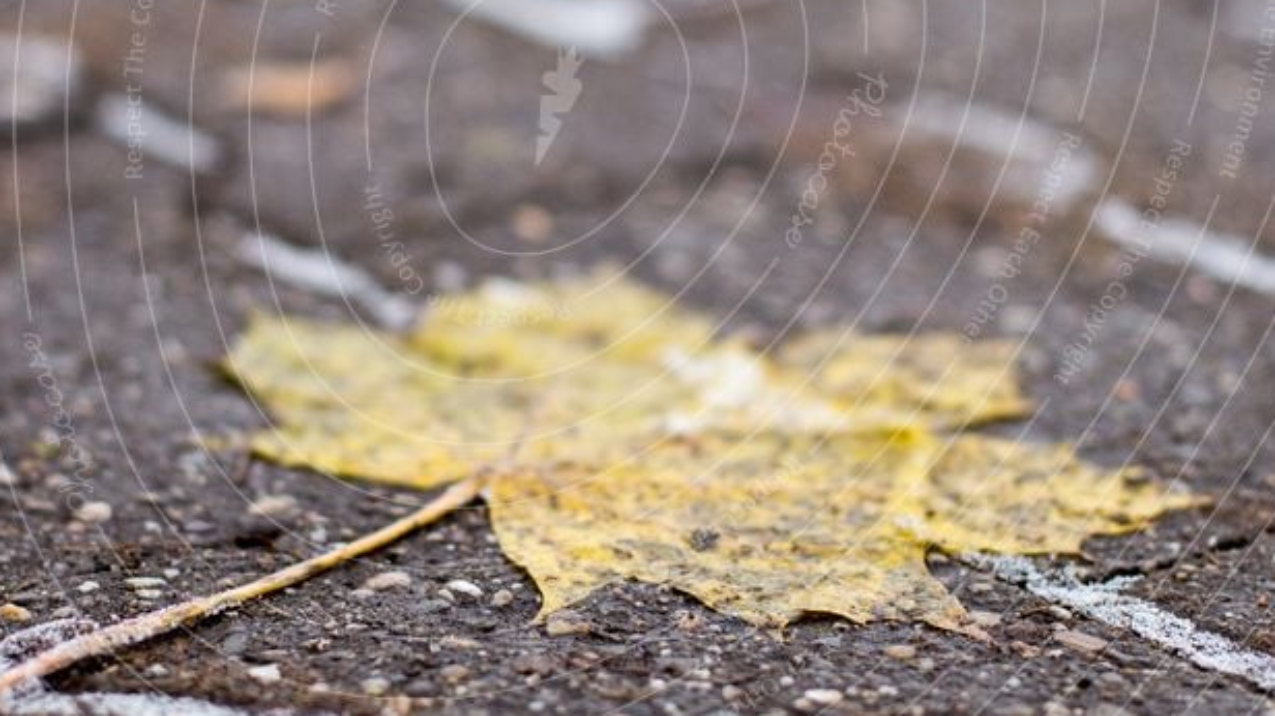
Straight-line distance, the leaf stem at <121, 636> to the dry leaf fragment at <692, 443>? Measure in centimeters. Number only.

8.1

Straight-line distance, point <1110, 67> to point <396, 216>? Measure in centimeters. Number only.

13.2

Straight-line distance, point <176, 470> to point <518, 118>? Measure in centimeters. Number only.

12.7

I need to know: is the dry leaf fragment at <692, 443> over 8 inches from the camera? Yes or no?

yes

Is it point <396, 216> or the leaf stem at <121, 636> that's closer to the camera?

leaf stem at <121, 636>

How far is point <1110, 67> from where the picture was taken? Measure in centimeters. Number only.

52.9

